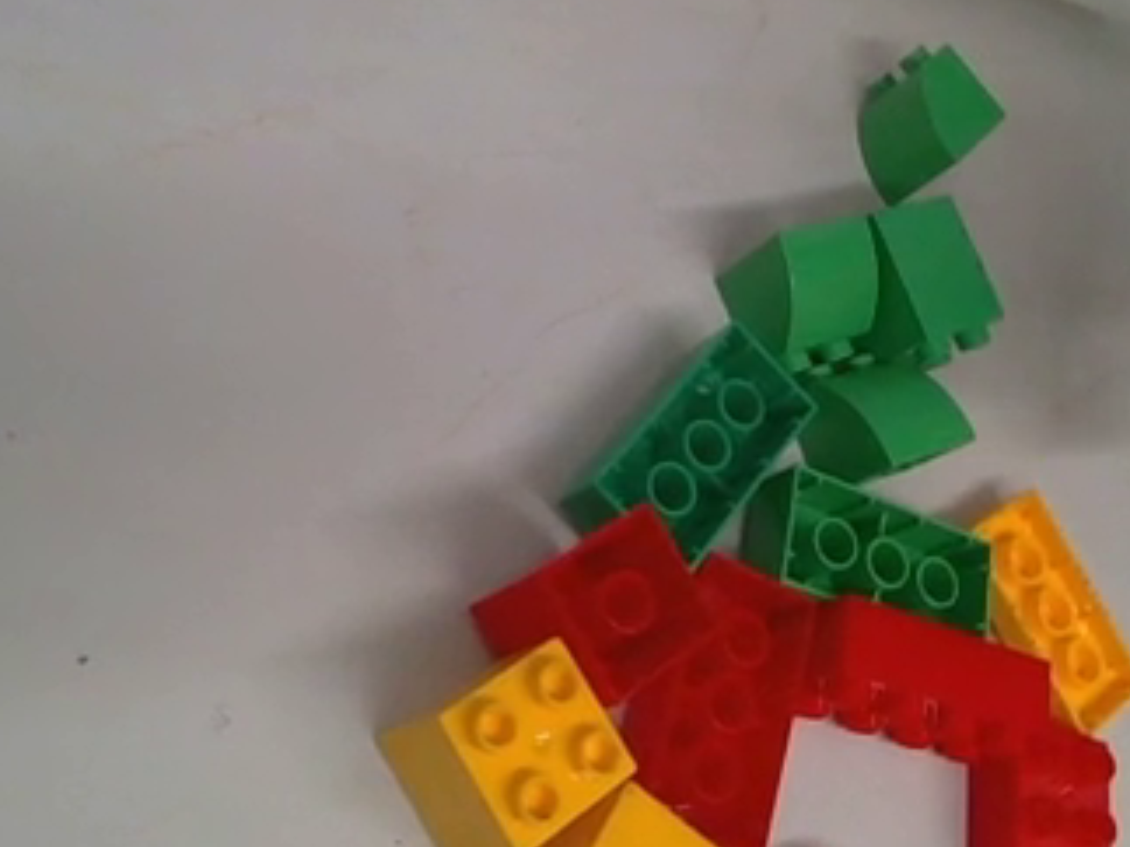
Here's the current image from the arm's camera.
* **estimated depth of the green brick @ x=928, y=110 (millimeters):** 394
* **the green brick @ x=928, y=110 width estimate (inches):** 1.6
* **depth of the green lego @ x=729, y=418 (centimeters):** 34.5
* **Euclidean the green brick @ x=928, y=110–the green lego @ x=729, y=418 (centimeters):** 11.7
